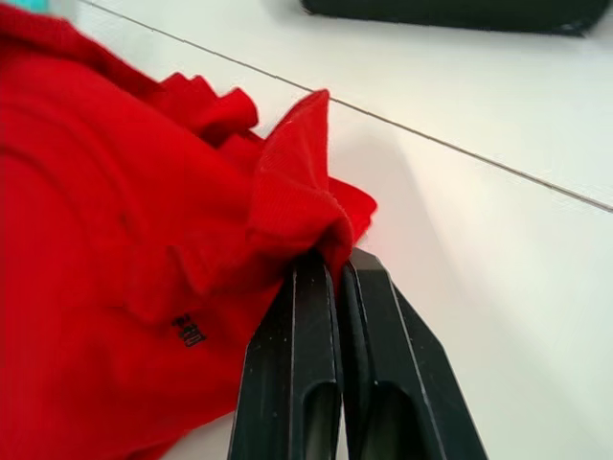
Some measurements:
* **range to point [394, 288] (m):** 0.072
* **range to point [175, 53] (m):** 0.309
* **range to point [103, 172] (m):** 0.155
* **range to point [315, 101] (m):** 0.132
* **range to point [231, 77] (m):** 0.273
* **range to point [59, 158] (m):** 0.160
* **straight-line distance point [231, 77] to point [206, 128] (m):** 0.086
